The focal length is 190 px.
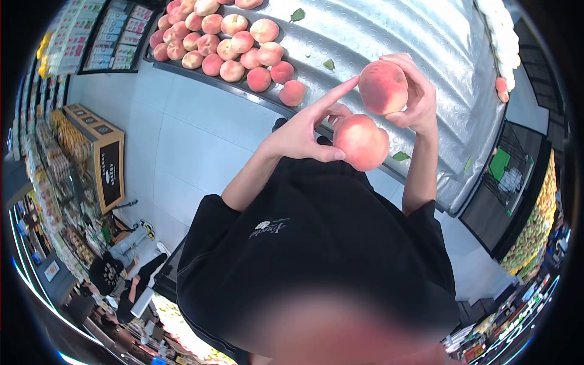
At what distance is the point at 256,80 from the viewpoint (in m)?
0.488

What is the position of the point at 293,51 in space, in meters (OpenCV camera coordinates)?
(0.012, -0.388, 0.465)

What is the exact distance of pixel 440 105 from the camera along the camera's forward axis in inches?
16.79

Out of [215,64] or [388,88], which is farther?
[215,64]

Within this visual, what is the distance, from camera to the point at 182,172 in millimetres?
1819

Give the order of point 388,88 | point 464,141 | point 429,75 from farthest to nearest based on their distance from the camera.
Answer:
point 464,141, point 429,75, point 388,88

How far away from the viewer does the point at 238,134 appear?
1522 mm

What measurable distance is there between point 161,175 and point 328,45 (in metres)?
2.243

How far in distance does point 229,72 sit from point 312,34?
270 millimetres

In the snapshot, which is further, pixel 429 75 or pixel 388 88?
pixel 429 75

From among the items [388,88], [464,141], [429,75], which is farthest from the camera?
[464,141]

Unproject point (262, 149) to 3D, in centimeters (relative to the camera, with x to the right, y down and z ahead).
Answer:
(-4.5, -5.3, 30.9)

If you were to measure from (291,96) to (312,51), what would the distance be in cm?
16.0

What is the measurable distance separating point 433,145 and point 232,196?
400mm

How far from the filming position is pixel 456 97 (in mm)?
379

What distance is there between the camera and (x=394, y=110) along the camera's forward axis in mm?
189

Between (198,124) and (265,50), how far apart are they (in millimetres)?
1421

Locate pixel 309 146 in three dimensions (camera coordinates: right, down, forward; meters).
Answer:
(0.027, -0.047, 0.258)

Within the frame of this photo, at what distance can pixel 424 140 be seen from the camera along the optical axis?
256 mm

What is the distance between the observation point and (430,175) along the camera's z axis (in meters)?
0.300

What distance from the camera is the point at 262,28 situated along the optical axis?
0.375 metres

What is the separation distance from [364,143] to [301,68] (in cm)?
41.8

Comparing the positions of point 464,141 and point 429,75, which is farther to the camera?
point 464,141
